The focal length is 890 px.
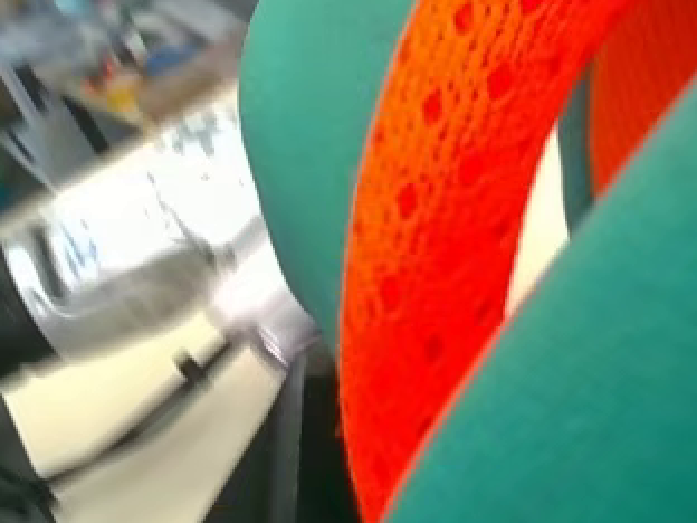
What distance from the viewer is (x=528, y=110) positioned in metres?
0.059

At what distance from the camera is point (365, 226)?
6.1 centimetres

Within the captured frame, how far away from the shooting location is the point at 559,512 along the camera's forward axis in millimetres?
48

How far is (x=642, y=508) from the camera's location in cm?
4.7

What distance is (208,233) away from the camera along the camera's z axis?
1.097 ft

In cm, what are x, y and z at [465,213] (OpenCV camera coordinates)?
(0.8, -0.3, 6.0)

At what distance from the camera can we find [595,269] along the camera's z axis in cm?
4.9

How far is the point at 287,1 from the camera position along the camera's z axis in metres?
0.092

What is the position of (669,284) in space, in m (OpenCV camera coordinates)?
(0.017, 0.001, 0.047)

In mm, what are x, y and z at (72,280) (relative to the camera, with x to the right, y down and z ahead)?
(-103, 7, 330)

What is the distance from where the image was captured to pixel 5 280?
12.97 inches

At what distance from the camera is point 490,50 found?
57 millimetres
